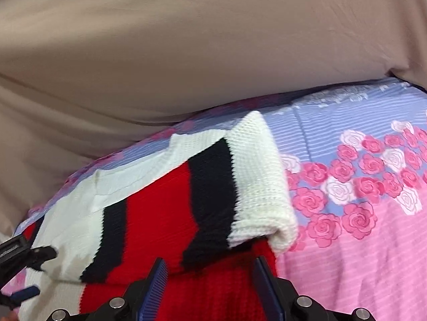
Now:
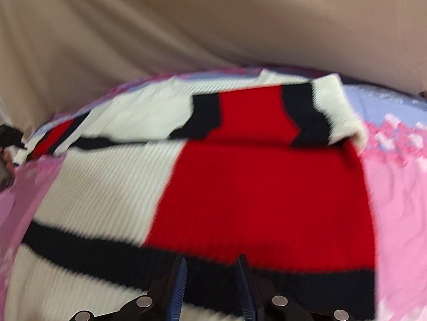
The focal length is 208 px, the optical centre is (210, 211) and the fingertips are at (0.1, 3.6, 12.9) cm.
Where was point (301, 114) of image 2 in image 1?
[210, 204]
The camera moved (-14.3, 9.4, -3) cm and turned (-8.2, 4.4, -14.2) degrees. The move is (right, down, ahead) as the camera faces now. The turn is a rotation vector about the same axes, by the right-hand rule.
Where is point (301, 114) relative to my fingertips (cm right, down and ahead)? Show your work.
Same point in image 1: (210, 204)
Lens distortion: too large to triangulate
Depth by eye ~ 24.5 cm
Right of the camera ~ 12.5 cm
Down from the camera ~ -13.3 cm
Offset = (right, down, depth) - fingertips = (12.5, -13.3, 24.5) - (0.1, 3.6, 12.9) = (12.4, -16.9, 11.6) cm
If I closed now, would that point be between the fingertips? no
